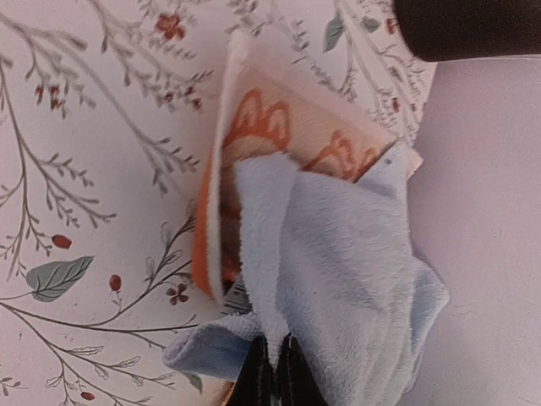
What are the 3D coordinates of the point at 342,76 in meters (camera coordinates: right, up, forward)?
(0.049, 0.086, 0.182)

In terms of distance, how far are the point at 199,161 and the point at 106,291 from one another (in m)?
0.074

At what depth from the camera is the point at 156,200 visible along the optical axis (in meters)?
0.120

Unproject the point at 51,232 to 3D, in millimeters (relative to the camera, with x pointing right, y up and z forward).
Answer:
(-88, -12, 92)

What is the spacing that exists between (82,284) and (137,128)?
71 mm

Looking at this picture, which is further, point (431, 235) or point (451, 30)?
point (431, 235)

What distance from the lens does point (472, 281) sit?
0.213 m

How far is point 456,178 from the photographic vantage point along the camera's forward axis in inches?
10.35

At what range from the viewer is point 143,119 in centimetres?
10.9

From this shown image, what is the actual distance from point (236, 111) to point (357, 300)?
0.111 metres

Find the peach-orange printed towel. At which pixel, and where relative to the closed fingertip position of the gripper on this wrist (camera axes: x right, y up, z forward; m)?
(279, 136), offset (0.003, 0.086, 0.057)

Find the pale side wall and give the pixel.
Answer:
[490,212]

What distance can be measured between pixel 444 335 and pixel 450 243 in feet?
0.293

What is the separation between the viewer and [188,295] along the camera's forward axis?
0.137 metres

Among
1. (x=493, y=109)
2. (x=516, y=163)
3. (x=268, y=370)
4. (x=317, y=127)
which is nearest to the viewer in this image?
(x=268, y=370)

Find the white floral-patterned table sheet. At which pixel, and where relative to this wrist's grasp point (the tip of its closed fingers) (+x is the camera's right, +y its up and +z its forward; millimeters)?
(85, 169), offset (-75, 65, 4)

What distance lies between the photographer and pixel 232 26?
0.125 m

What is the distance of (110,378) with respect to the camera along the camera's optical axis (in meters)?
0.114

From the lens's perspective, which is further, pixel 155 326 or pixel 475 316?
pixel 475 316

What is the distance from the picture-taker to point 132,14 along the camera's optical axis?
94 millimetres

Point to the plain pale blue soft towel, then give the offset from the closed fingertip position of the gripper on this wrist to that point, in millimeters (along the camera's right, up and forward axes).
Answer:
[338, 255], offset (32, 25, 48)
